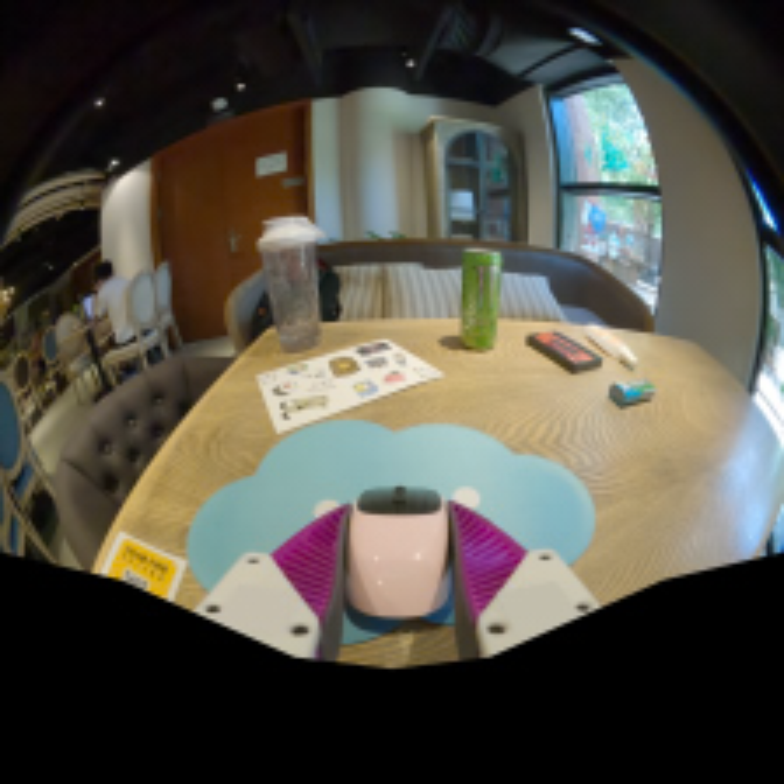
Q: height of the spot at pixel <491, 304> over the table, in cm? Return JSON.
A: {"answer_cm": 7.3}
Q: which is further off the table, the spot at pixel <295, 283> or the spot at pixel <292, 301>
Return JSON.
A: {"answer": "spot at pixel <295, 283>"}
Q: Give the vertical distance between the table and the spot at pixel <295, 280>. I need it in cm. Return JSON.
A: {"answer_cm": 11.9}
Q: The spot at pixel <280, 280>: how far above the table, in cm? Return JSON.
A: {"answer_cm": 12.3}
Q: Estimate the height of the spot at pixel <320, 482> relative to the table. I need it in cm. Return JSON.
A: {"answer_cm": 0.0}
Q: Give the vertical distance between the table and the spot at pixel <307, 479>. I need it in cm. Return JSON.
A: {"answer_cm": 0.0}
